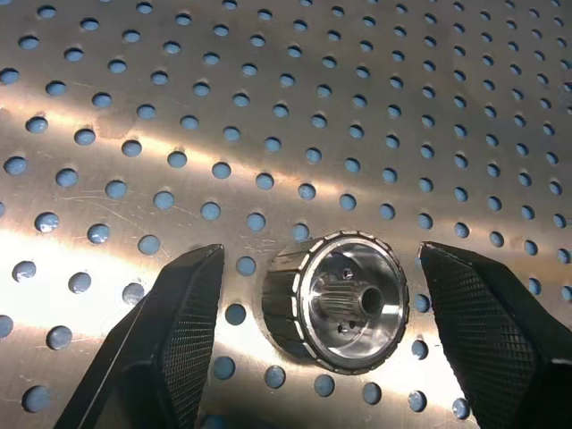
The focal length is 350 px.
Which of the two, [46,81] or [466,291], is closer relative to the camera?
[466,291]

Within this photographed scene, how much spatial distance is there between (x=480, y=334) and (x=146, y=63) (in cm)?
14.0

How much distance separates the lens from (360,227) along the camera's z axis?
5.20 inches

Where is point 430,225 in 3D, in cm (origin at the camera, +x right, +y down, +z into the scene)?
(6.1, 0.5, 14.1)

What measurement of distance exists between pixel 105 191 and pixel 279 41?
9.6 cm

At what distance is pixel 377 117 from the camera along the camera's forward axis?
0.15m

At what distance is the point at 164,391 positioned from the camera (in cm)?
6.0

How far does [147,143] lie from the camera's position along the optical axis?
0.12 metres

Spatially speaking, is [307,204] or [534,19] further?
[534,19]

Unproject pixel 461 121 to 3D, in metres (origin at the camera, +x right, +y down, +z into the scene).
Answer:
(0.085, -0.043, 0.163)

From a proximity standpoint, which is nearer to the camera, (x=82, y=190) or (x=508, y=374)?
(x=508, y=374)

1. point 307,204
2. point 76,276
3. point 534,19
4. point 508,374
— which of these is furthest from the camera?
point 534,19

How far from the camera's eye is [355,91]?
153mm

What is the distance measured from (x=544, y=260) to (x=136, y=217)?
168mm

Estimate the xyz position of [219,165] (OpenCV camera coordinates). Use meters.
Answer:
(-0.022, -0.018, 0.129)

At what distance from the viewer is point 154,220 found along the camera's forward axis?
0.12 metres

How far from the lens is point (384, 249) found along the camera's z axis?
9.7cm

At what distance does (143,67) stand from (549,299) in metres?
0.19

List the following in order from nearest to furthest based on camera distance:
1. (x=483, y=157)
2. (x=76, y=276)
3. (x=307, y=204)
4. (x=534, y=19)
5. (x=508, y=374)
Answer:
(x=508, y=374), (x=76, y=276), (x=307, y=204), (x=483, y=157), (x=534, y=19)

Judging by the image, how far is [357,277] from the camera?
0.321 ft

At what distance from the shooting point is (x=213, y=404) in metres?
0.10

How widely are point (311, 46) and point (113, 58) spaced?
0.08m

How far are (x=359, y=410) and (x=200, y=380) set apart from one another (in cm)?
6.3
